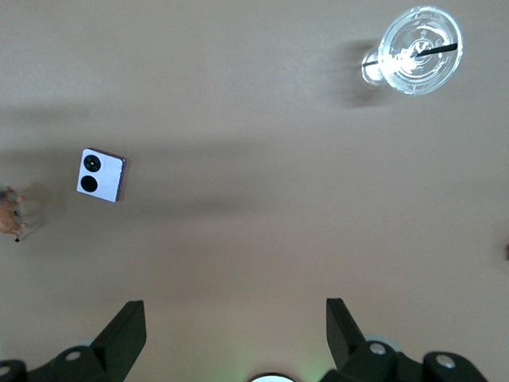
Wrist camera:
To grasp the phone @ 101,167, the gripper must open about 0.079 m.
